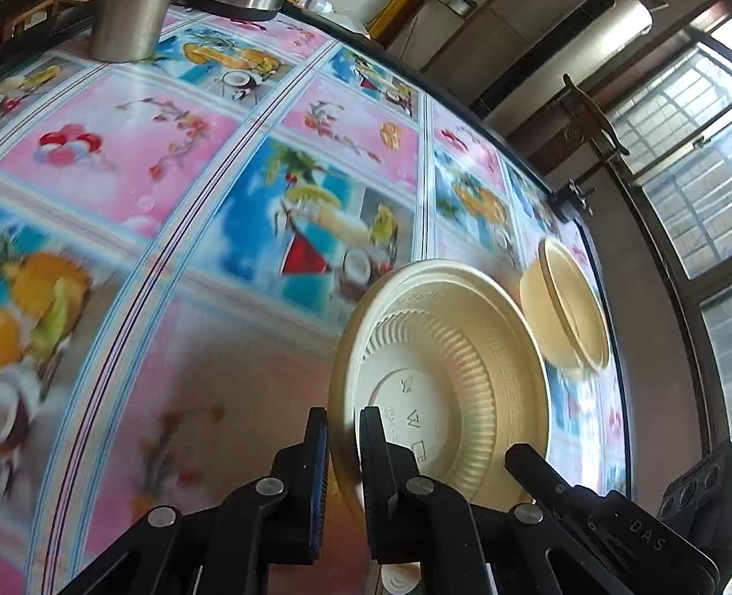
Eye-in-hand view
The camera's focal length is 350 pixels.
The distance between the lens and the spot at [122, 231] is 5.5 in.
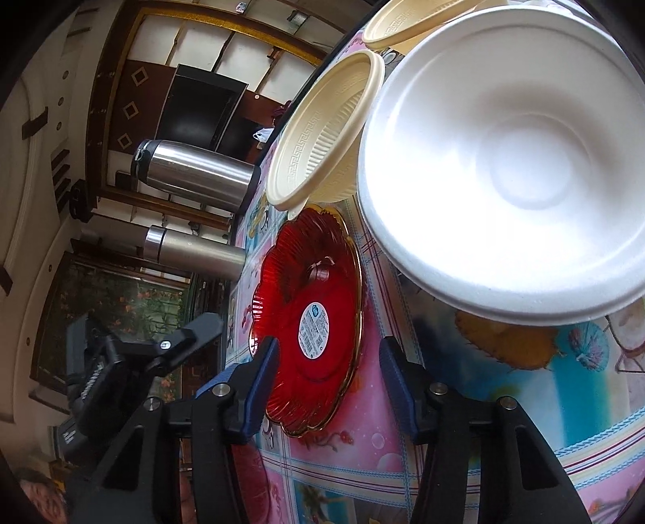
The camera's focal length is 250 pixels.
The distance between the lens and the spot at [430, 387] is 2.8 in.
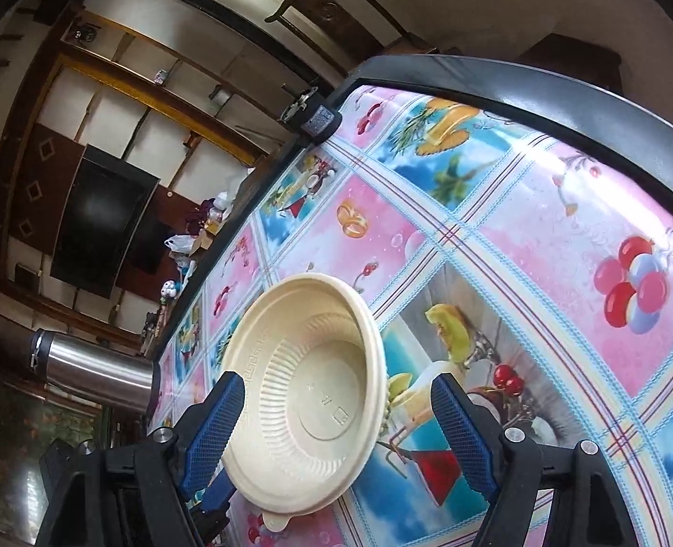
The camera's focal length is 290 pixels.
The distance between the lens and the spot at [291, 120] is 12.9 in.
